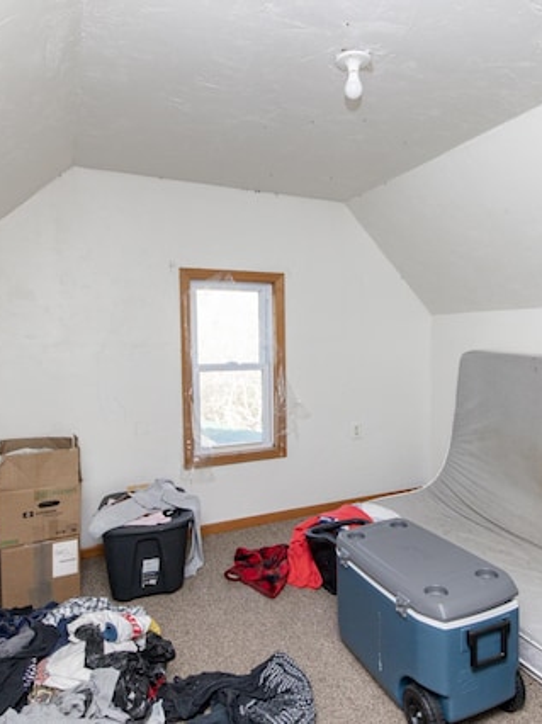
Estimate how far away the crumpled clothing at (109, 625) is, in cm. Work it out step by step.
Opposite edges: (67, 626), (152, 628)
True span: about 35.4 cm
Apparent span = sqrt((152 - 67)^2 + (628 - 626)^2) = 85 px
Focal length: about 490 px
Distance = focal length * true span / apparent span = 490 * 35.4 / 85 = 204.1 cm
